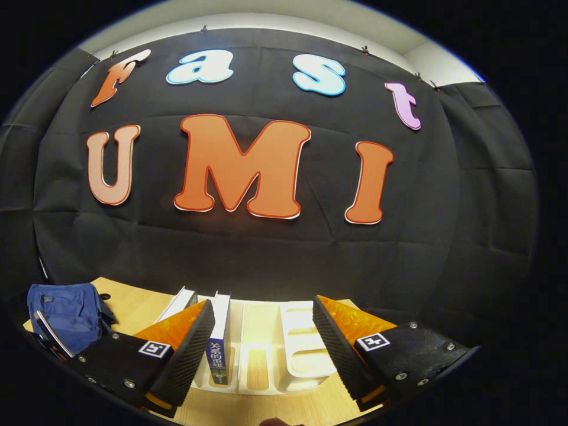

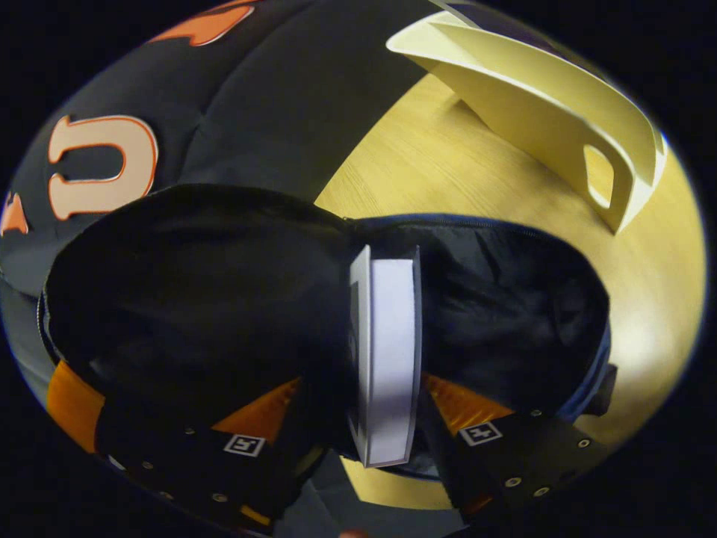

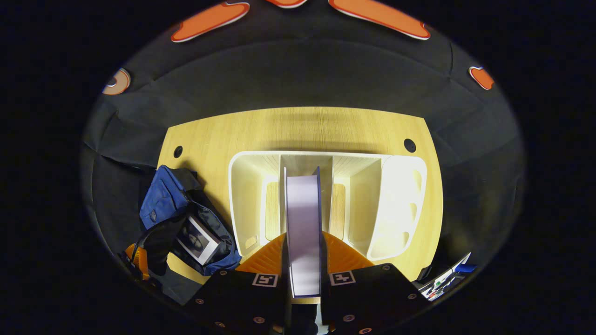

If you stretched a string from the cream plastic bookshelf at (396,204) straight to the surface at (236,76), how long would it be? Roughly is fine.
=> It comes to 422 mm.
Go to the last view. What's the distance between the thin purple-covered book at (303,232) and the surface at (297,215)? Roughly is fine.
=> approx 20 mm
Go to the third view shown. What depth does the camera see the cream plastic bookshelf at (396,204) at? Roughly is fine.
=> Somewhere near 215 mm.
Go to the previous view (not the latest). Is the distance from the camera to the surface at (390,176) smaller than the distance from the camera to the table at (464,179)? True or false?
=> False.
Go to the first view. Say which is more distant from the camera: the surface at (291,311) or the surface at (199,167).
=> The more distant is the surface at (199,167).
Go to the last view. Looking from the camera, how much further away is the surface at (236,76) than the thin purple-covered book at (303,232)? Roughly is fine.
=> Roughly 102 mm farther from the camera.
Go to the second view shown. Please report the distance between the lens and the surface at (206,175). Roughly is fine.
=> 353 mm.
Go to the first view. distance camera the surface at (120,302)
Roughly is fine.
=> Looks like 399 mm.
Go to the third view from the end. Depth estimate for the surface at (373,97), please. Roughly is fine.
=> Roughly 517 mm.
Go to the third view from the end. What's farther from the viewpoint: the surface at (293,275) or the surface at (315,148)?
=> I'd go with the surface at (293,275).
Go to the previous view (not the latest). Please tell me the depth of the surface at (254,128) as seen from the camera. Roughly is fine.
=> I'd estimate 314 mm.
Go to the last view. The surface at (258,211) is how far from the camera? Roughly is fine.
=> 366 mm from the camera.
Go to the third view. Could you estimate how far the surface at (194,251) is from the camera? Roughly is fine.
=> Its depth is about 314 mm.
